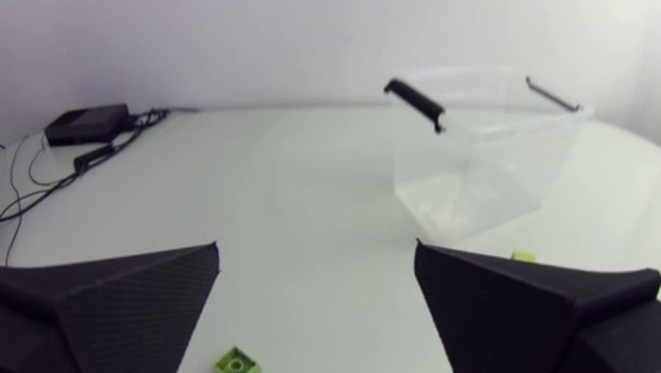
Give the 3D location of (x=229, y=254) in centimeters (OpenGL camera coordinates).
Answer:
(-12.9, -8.8, -40.4)

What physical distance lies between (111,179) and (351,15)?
609 millimetres

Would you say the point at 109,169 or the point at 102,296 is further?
the point at 109,169

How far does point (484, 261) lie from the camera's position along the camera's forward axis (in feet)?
0.248

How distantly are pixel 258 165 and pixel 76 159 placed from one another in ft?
1.441

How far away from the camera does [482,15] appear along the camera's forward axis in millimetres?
647

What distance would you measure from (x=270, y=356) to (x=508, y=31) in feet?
2.722

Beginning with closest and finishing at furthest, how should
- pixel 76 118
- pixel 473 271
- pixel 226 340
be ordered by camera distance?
pixel 473 271 < pixel 226 340 < pixel 76 118

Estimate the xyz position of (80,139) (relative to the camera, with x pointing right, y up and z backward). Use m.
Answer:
(-0.622, 0.109, -0.647)

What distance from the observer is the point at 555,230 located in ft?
1.374

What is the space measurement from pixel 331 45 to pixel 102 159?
57.4 centimetres

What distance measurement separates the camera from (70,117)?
0.674 m

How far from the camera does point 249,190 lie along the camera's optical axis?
0.513m

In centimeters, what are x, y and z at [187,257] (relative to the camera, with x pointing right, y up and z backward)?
(-3.9, -2.0, -8.3)

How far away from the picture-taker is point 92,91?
0.730 metres

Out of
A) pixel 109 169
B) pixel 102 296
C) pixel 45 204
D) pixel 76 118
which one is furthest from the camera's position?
pixel 76 118

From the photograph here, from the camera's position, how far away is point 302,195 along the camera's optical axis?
0.501 m

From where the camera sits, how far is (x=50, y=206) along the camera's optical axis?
0.463 meters

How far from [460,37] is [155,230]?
74.8cm

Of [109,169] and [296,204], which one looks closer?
[296,204]

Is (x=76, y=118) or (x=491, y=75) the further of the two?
(x=76, y=118)

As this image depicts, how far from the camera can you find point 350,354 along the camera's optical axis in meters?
0.295

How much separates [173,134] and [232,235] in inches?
14.72
